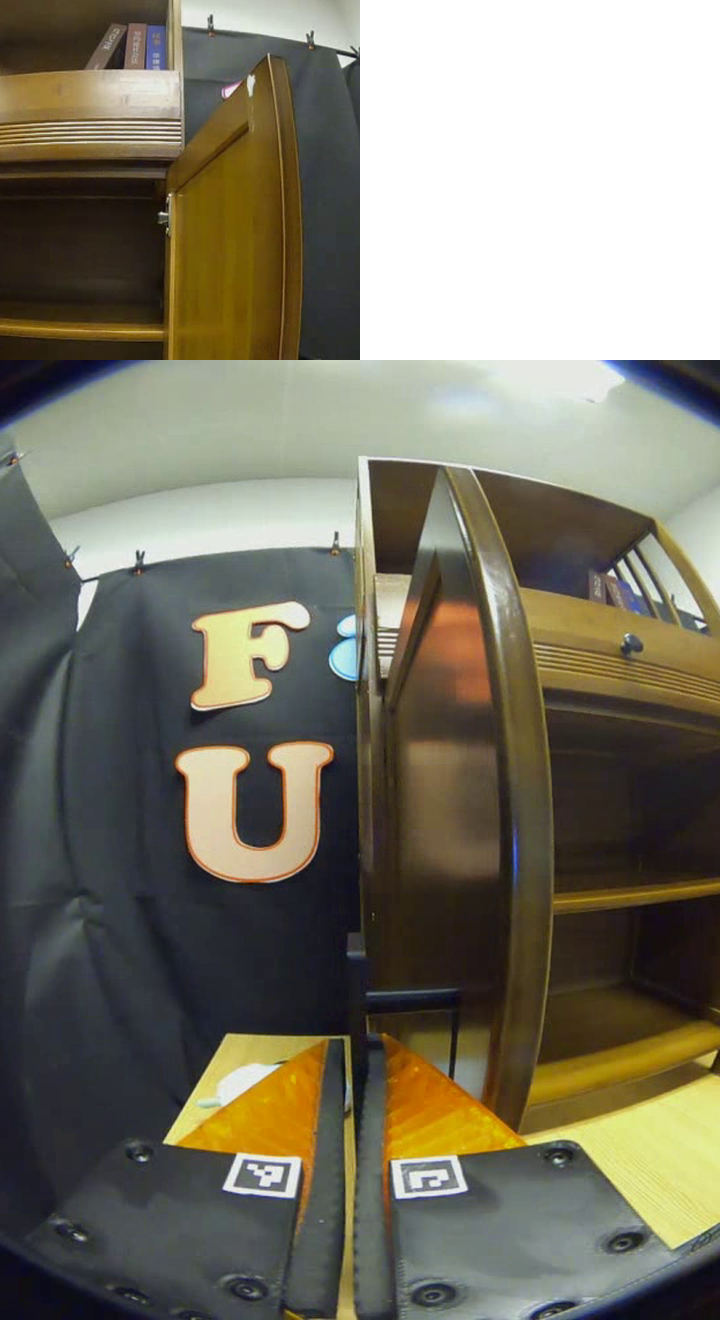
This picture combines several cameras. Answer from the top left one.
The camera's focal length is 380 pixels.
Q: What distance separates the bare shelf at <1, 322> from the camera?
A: 422 mm
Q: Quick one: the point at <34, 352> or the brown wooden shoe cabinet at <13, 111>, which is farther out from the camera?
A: The point at <34, 352>
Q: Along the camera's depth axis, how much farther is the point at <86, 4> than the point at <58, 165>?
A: 352 mm
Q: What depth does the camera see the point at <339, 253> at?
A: 1018 mm
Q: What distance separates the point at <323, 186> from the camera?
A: 1082 mm
